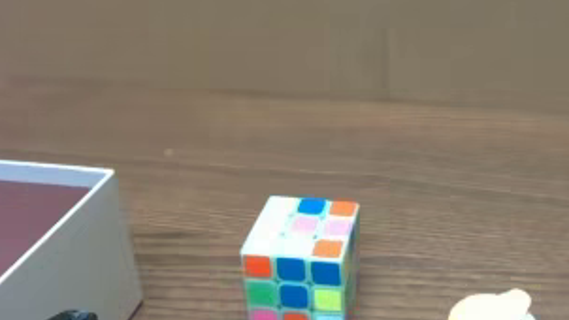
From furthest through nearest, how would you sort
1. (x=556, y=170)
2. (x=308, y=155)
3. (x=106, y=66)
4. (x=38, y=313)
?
(x=106, y=66), (x=308, y=155), (x=556, y=170), (x=38, y=313)

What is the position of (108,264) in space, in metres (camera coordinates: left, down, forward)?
(0.094, 0.057, 0.358)

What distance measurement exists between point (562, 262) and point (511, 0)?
0.884ft

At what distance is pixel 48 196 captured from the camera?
0.38 metres

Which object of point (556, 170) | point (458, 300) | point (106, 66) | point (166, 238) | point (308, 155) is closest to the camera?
point (458, 300)

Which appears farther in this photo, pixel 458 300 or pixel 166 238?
pixel 166 238

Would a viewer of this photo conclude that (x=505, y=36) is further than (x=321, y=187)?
Yes

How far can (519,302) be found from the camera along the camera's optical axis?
0.942 ft

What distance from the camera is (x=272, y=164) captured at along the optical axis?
1.767ft

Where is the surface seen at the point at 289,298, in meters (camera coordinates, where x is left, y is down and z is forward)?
(-0.004, 0.077, 0.349)

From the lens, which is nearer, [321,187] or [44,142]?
[321,187]

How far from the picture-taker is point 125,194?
0.51m

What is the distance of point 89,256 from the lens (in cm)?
34.0

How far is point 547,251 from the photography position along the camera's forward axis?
40.0 centimetres

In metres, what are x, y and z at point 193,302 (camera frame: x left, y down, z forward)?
(0.054, 0.086, 0.393)

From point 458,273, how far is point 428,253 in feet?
0.09

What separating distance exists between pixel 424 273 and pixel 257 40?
13.38 inches

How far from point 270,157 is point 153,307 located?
0.19 metres

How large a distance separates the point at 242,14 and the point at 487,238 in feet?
1.15

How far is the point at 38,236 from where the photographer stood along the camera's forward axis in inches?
15.62

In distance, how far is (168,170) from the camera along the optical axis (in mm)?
542

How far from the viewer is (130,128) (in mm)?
621

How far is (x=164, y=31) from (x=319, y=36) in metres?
0.17
